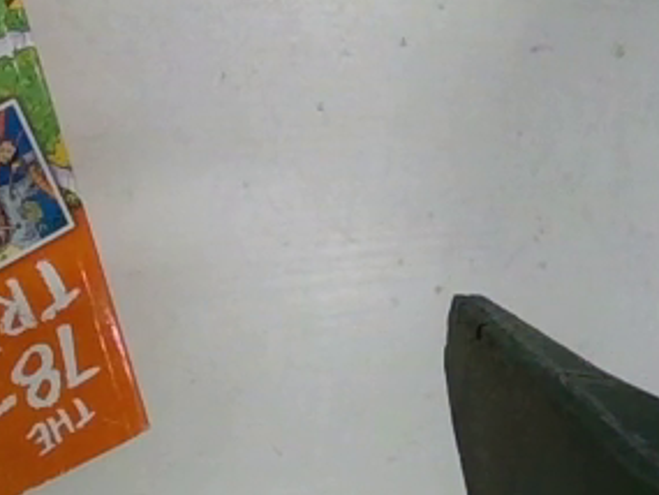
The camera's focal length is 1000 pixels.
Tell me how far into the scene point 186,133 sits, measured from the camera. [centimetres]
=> 30.5
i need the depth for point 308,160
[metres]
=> 0.331
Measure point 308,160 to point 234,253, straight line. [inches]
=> 1.6
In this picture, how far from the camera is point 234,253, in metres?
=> 0.321
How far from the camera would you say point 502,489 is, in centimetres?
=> 12.2
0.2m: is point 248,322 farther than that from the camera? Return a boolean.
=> true
